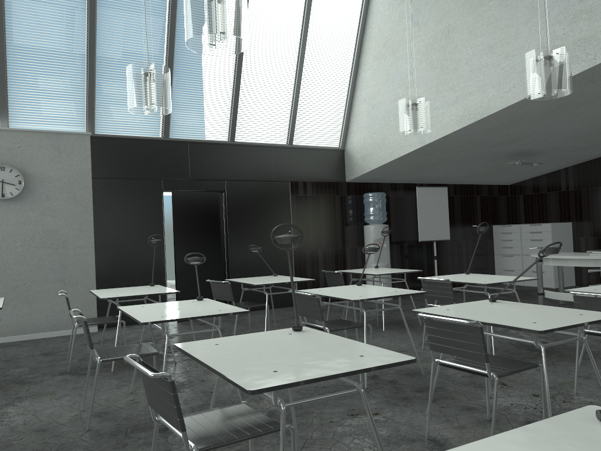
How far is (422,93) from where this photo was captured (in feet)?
23.4

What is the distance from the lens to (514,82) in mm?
5827

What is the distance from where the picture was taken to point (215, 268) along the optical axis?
7.61 metres

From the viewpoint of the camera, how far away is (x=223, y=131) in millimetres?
7741

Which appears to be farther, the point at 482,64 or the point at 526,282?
the point at 526,282

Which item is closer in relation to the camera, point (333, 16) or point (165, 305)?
point (165, 305)

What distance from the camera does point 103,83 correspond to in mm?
6780

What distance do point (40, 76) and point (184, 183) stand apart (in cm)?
223

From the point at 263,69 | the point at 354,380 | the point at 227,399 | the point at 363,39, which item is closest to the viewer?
the point at 227,399

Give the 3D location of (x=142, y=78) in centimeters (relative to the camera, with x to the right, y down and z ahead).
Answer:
(-130, -121, 431)

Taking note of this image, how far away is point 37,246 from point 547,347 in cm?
573

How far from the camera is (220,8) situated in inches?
113

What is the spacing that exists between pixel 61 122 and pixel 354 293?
4.69 m

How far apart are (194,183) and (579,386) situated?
5.47 m

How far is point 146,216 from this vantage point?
7.15 m

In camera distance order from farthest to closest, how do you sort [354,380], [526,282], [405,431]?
[526,282]
[354,380]
[405,431]

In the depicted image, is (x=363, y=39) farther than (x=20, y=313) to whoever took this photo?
Yes

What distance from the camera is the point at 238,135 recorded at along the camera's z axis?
787 centimetres

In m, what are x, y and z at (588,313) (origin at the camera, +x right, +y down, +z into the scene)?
(1.57, 0.48, 2.84)

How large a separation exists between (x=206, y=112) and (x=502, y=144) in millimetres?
4299

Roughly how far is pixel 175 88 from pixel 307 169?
2.41 metres

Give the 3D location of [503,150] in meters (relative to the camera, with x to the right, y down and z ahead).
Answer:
(3.07, -1.13, 7.85)

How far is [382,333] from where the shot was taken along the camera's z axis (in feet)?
19.1
